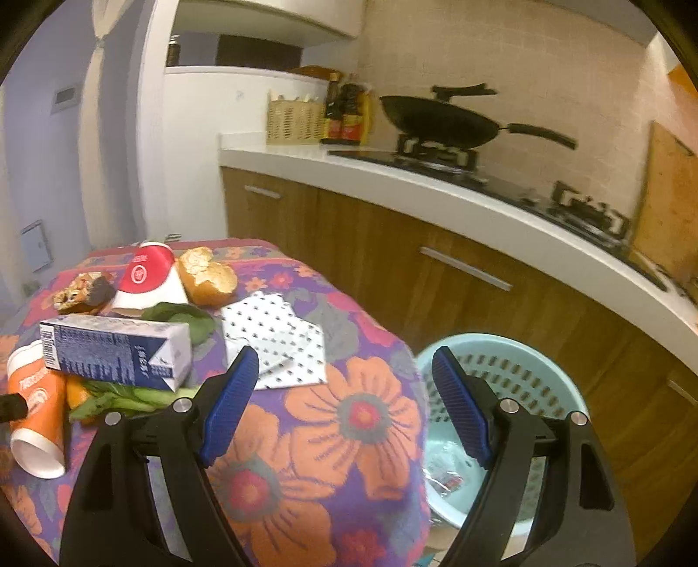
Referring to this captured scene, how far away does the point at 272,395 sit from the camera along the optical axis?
7.07 inches

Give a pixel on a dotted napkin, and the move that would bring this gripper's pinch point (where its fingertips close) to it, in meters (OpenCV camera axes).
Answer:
[278,339], offset (-0.056, 0.008, 0.076)

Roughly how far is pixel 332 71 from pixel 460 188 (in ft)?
2.750

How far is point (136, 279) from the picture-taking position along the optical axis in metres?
0.226

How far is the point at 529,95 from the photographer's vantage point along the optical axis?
547 mm

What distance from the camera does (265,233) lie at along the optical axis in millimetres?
660

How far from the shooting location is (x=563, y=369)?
30.6cm

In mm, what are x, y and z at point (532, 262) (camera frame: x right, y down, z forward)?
(238, -27, 286)

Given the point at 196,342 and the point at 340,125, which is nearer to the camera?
the point at 196,342

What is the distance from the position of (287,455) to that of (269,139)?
32.76 inches

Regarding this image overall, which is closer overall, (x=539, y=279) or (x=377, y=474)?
(x=377, y=474)

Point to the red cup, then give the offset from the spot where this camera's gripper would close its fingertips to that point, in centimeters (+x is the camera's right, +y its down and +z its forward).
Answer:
[148, 280], offset (-21.4, -4.0, 10.0)

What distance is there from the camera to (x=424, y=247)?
398mm

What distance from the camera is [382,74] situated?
2.697 ft

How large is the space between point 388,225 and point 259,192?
36.0 centimetres

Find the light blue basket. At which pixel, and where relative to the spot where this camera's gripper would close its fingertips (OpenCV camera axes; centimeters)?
[501,370], offset (22.9, 9.3, 21.3)

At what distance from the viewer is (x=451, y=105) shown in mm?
428

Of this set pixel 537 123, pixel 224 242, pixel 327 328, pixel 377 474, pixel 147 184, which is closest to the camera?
pixel 377 474

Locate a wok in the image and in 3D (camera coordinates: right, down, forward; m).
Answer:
(439, 121), at (0.199, -0.352, 0.481)

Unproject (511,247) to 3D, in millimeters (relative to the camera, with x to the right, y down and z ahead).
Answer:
(211, -47, 300)

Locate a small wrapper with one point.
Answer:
(446, 478)

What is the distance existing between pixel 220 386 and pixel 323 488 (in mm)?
103

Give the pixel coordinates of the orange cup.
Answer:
(37,415)
